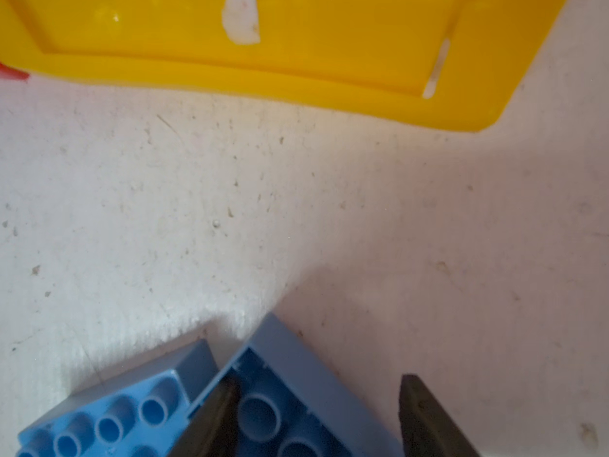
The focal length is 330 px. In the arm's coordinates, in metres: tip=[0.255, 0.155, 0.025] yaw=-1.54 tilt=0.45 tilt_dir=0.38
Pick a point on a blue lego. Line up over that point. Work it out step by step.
Blue lego: pixel (96, 446)
Going straight down, the gripper lands at: (313, 393)
Error right in the image ≈ -0.073 m
Error up in the image ≈ -0.024 m
Image right, in the arm's axes = (cos(yaw), sin(yaw)) = (cos(-1.54), sin(-1.54)) = (0.031, -1.000)
Image up, in the arm's axes = (-sin(yaw), cos(yaw)) = (1.000, 0.031)
Move = error right × image right + error up × image up = -0.073 × (0.031, -1.000) + (-0.024) × (1.000, 0.031) = (-0.026, 0.072) m
New position = tip + move = (0.255, 0.155) + (-0.026, 0.072) = (0.229, 0.227) m
Length of the move = √((-0.026)² + 0.072²) = 0.077 m
Lined up before moving (within 0.02 m)? 0.077 ≥ 0.02, so no
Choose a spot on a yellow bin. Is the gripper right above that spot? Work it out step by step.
Yellow bin: pixel (384, 16)
Going straight down, the gripper lands at: (313, 393)
Error right in the image ≈ 0.019 m
Error up in the image ≈ 0.084 m
Image right, in the arm's axes = (cos(yaw), sin(yaw)) = (cos(-1.54), sin(-1.54)) = (0.031, -1.000)
Image up, in the arm's axes = (-sin(yaw), cos(yaw)) = (1.000, 0.031)
Move = error right × image right + error up × image up = 0.019 × (0.031, -1.000) + 0.084 × (1.000, 0.031) = (0.085, -0.016) m
New position = tip + move = (0.255, 0.155) + (0.085, -0.016) = (0.340, 0.139) m
Length of the move = √(0.085² + (-0.016)²) = 0.086 m
Lined up (within 0.02 m)? 0.086 ≥ 0.02, so no
